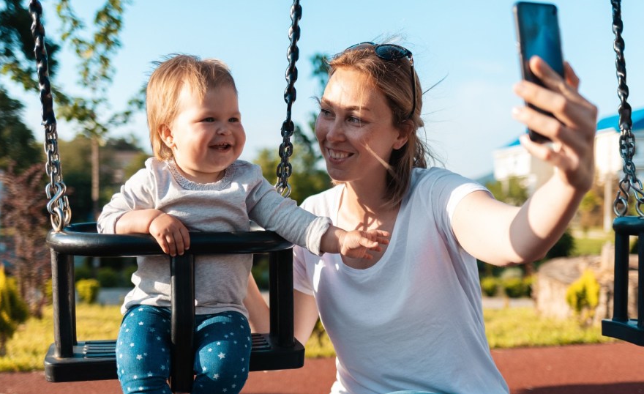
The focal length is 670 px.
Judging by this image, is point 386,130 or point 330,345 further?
point 330,345

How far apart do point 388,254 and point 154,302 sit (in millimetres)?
753

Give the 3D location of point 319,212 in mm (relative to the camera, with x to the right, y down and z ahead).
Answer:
(-10, 57, 2567)

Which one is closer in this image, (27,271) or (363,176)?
(363,176)

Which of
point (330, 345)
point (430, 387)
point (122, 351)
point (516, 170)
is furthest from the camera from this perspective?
point (516, 170)

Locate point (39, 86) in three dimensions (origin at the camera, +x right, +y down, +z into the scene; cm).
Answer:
(-81, -31, 191)

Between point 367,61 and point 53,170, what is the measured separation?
107 centimetres

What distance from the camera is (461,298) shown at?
2164 millimetres

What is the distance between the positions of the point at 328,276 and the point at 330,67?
757mm

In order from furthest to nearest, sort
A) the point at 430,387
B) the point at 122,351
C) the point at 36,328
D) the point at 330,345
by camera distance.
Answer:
the point at 36,328 > the point at 330,345 > the point at 430,387 > the point at 122,351

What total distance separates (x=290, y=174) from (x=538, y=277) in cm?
839

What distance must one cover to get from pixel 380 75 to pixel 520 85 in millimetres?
1091

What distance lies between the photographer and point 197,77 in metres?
1.94

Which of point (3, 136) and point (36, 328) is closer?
point (36, 328)

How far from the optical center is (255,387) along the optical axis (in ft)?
14.3

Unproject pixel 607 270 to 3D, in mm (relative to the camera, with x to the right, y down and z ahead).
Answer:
(3606, 928, 8444)

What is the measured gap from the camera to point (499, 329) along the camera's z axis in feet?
23.2

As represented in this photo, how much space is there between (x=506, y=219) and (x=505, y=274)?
1541 cm

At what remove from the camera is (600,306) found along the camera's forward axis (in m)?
7.30

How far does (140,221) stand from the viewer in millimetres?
1857

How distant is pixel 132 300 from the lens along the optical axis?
76.9 inches

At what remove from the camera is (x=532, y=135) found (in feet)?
4.13

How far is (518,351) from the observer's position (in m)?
5.48
